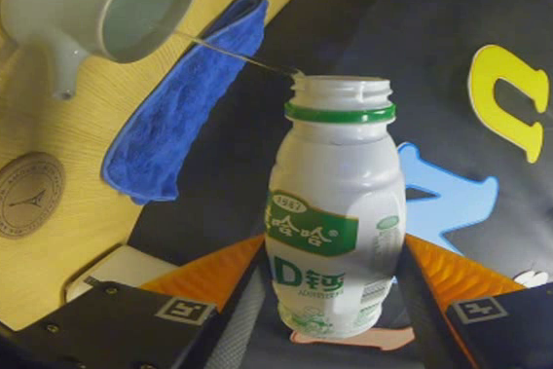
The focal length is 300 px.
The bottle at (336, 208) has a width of 5.4 cm.
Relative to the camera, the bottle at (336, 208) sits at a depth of 9.8 cm.
